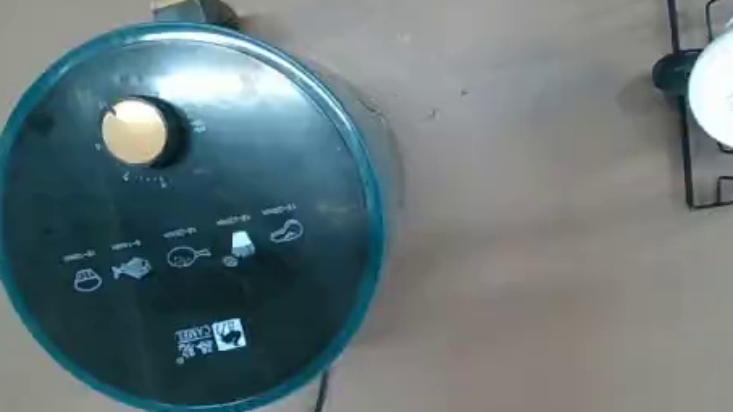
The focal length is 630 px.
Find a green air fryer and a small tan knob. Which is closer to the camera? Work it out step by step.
Green air fryer: pixel (199, 283), depth ≈ 33.0 cm
Small tan knob: pixel (138, 130), depth ≈ 29.7 cm
Compare the depths: 29.7 < 33.0
Closer: small tan knob
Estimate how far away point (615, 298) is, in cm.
59.1
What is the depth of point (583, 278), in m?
0.589
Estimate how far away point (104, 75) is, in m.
0.312
